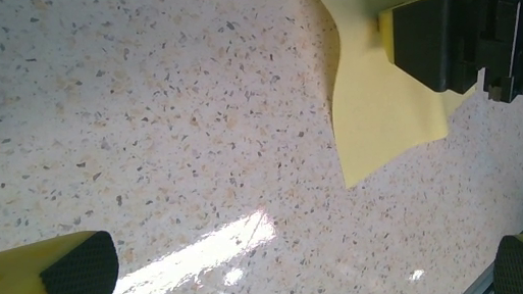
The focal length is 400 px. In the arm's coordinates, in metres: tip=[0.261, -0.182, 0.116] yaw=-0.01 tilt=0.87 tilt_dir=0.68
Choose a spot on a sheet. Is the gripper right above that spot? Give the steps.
Sheet: pixel (380, 128)
Going straight down, the gripper lands at: (141, 191)
Error right in the image ≈ 0.166 m
Error up in the image ≈ 0.027 m
Image right, in the arm's axes = (cos(yaw), sin(yaw)) = (cos(-0.01), sin(-0.01)) = (1.000, -0.010)
Image up, in the arm's axes = (-sin(yaw), cos(yaw)) = (0.010, 1.000)
Move = error right × image right + error up × image up = 0.166 × (1.000, -0.010) + 0.027 × (0.010, 1.000) = (0.166, 0.025) m
Goal = tip + move = (0.261, -0.182) + (0.166, 0.025) = (0.427, -0.157) m
Length of the move = √(0.166² + 0.025²) = 0.168 m
Lined up (within 0.02 m)? 0.168 ≥ 0.02, so no
